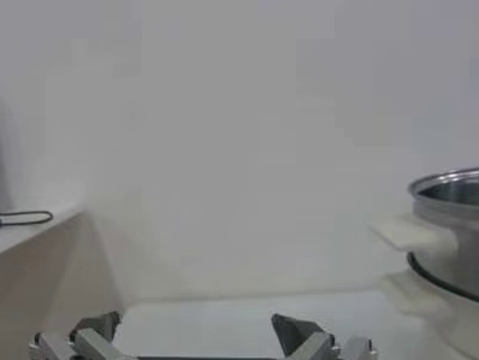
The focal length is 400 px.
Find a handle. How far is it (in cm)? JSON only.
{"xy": [406, 232], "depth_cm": 33.3}
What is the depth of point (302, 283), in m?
0.707
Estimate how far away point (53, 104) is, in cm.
71.0
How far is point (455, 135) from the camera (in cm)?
62.8
